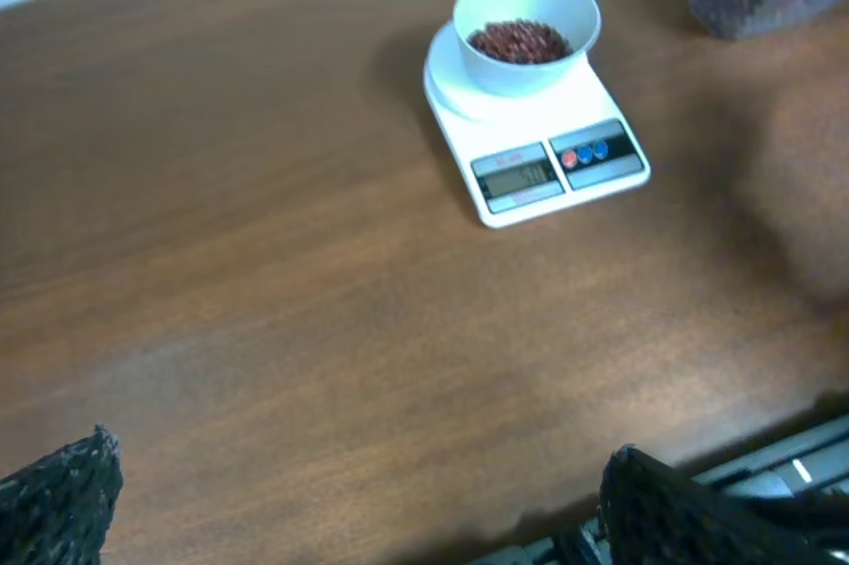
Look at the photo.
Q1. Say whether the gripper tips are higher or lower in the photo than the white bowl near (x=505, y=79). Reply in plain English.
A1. In the photo, the gripper tips appear lower than the white bowl near (x=505, y=79).

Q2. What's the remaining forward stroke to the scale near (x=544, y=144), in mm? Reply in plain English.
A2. For the fingertips to be even with the scale near (x=544, y=144), the arm must advance 392 mm.

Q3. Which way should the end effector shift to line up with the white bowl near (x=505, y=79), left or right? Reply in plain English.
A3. The side of the gripper that the white bowl near (x=505, y=79) is on is the right.

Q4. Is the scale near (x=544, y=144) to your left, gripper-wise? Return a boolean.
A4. False

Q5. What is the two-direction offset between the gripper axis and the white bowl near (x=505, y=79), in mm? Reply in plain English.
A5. To line the gripper up with the white bowl near (x=505, y=79) in its own frame, it should move 112 mm right and 40 mm up.

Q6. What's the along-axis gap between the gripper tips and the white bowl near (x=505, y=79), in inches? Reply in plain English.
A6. In the gripper's forward direction, the gap from the tips to the white bowl near (x=505, y=79) measures 15.3 in.

